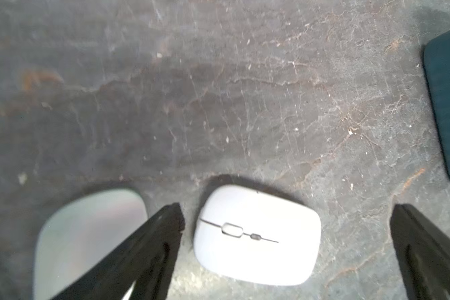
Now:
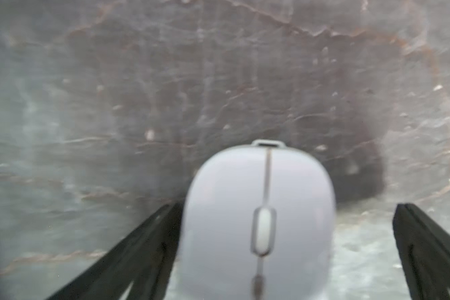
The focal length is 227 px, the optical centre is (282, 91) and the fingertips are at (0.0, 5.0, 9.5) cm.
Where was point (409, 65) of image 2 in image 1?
[317, 89]
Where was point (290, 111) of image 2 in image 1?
[281, 116]
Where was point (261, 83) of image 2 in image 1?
[268, 107]
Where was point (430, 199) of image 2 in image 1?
[343, 142]
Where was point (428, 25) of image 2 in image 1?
[318, 74]
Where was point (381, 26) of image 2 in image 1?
[303, 77]
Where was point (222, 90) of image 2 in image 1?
[254, 113]
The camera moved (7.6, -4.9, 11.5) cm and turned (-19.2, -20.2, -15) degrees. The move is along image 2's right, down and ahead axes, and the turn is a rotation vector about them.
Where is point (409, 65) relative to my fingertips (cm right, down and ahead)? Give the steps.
Match in image 1: (317, 89)
Lens distortion: small
Without the rotation = (317, 89) rotated by (19.2, 20.2, 15) degrees = (423, 27)
Disparity in y = 27 - 65 = -38 px
Pixels from centre = 27 - 91 = -64 px
Depth = (focal length * move down - pixels from centre * move ahead) / disparity = (227 * (-4.9) - (-64) * 11.5) / (-38) = (-1112.3 - (-736)) / (-38) = -376.3 / (-38) = 9.9 cm
Right of the camera = (x - centre x) * depth / focal length = (409 - 282) * 9.9 / 227 = 5.5 cm
Down from the camera = (y - centre y) * depth / focal length = (65 - 91) * 9.9 / 227 = -1.1 cm
From the fingertips = (right, down, depth) - fingertips = (5.5, -1.1, 9.9) - (0.0, 5.0, 9.5) = (5.5, -6.1, 0.4) cm
Would the fingertips close on that exact spot? no
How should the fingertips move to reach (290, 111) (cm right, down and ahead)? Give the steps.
Match in image 1: (281, 116)
Lens distortion: small
Without the rotation = (281, 116) rotated by (19.2, 20.2, 15) degrees = (368, 48)
Disparity in x = 368 - 290 = 78 px
Pixels from centre = 368 - 282 = 86 px
Depth = (focal length * move right - pixels from centre * move ahead) / disparity = (227 * 7.6 - 86 * 11.5) / 78 = (1725.2 - 989) / 78 = 736.2 / 78 = 9.4 cm
Right of the camera = (x - centre x) * depth / focal length = (290 - 282) * 9.4 / 227 = 0.3 cm
Down from the camera = (y - centre y) * depth / focal length = (111 - 91) * 9.4 / 227 = 0.8 cm
From the fingertips = (right, down, depth) - fingertips = (0.3, 0.8, 9.4) - (0.0, 5.0, 9.5) = (0.3, -4.2, -0.1) cm
Would the fingertips close on that exact spot? no
